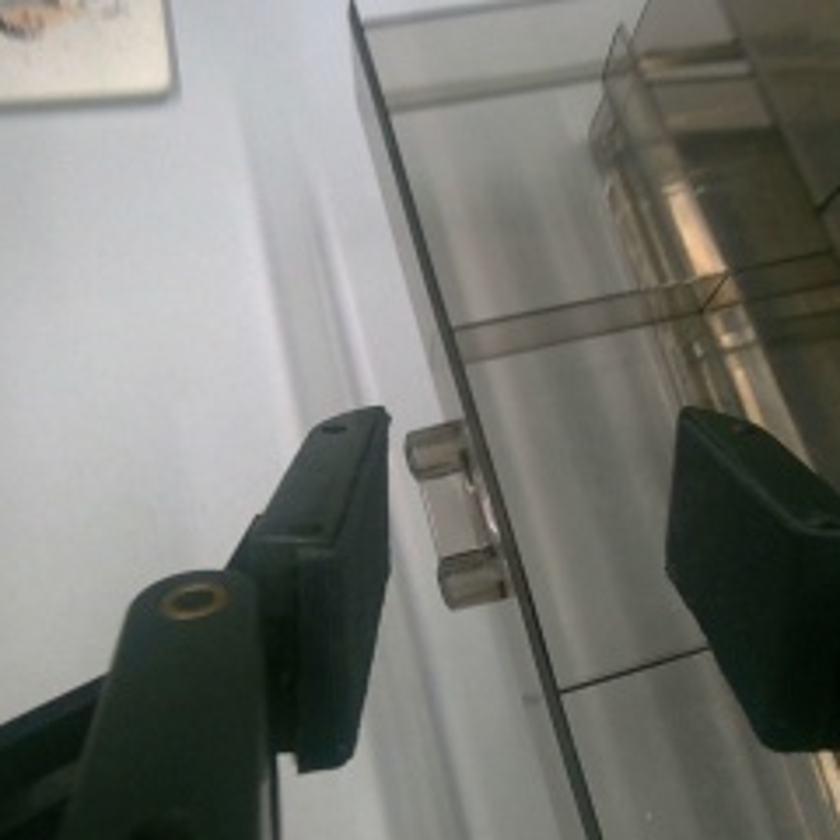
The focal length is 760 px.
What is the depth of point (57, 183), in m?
0.208
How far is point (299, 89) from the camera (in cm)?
23.3
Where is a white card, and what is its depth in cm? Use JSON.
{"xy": [40, 50], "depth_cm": 21.7}
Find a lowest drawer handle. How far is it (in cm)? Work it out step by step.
Location: (439, 453)
Opposite edges: (435, 429), (480, 602)
Apparent size = sqrt((480 - 435)^2 + (602 - 429)^2) = 179 px
True size ≈ 3.3 cm
Depth = focal length * true size / apparent size = 760 * 3.3 / 179 = 14.0 cm
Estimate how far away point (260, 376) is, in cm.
19.7
